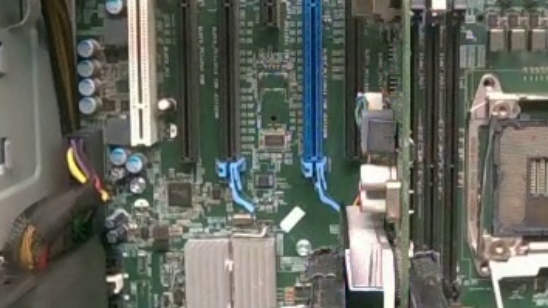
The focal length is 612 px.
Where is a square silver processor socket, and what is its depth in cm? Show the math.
Position in the image: (541, 172)
Edge pixels: (539, 263), (542, 95)
Size in pixels = sqrt((542 - 539)^2 + (263 - 95)^2) = 168 px
Actual size ≈ 8.4 cm
Depth = focal length * actual size / size in pixels = 612 * 8.4 / 168 = 30.6 cm
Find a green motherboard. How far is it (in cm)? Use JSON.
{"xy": [263, 105], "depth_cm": 30.1}
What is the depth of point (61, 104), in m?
0.291
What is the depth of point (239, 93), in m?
0.298
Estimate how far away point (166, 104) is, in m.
0.290
